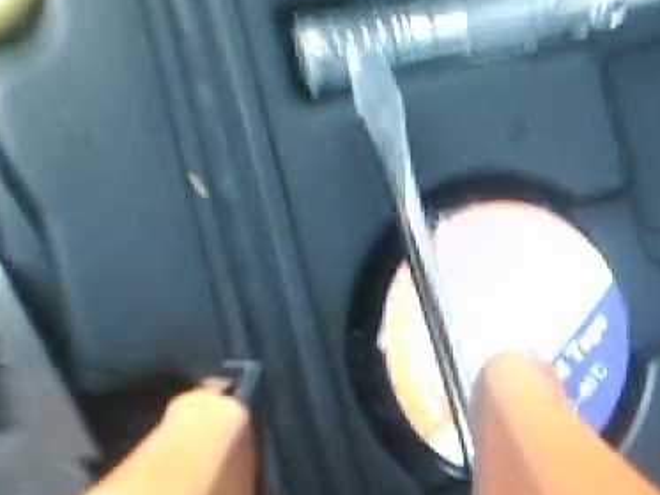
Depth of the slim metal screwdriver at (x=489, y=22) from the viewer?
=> About 162 mm.
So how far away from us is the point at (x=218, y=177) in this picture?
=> About 149 mm.
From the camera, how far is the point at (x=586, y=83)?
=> About 168 mm.
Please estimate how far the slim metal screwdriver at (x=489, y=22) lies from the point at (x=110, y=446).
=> About 101 mm.
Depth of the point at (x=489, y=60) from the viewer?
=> About 163 mm.
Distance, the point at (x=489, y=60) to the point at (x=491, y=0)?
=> About 11 mm.
